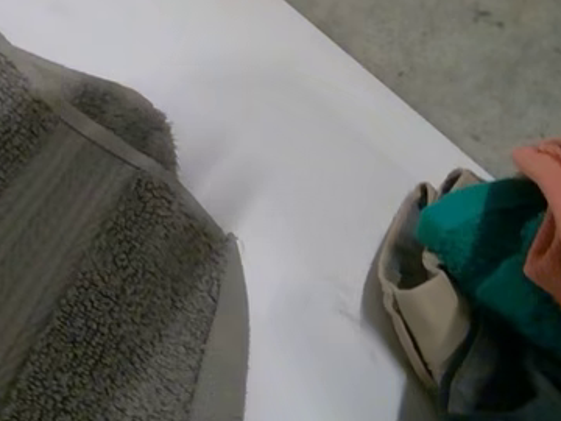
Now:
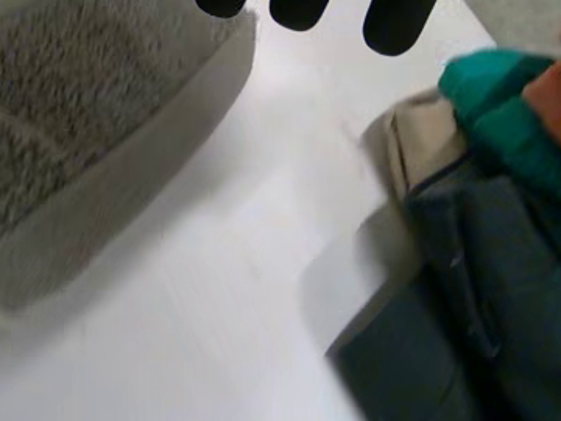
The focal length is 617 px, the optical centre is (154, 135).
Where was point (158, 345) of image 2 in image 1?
out of view
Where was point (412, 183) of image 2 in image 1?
[434, 372]
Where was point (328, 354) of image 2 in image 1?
out of view
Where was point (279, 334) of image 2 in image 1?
out of view
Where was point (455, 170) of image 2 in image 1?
[472, 346]
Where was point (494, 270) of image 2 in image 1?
out of view
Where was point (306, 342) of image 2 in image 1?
out of view
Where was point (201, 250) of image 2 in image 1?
out of view
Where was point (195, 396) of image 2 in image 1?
out of view
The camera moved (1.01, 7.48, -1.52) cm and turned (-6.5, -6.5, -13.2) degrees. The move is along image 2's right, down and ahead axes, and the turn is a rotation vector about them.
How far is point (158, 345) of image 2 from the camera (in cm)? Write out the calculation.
Same point in image 1: out of view, so can't triangulate
Depth by eye ~ 18.2 cm
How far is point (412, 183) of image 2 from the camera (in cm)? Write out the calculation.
Same point in image 1: (434, 372)
Lens distortion: small
Corrected for the turn = (434, 372) rotated by (6.5, 6.5, 13.2) degrees = (452, 371)
Parallax in y = 371 - 183 = 188 px
Pixels from centre = 371 - 135 = 236 px
Depth = (focal length * move down - pixels from centre * move ahead) / parallax = (617 * 7.48 - 236 * (-1.52)) / 188 = (4615.16 - (-358.72)) / 188 = 4973.88 / 188 = 26.5 cm
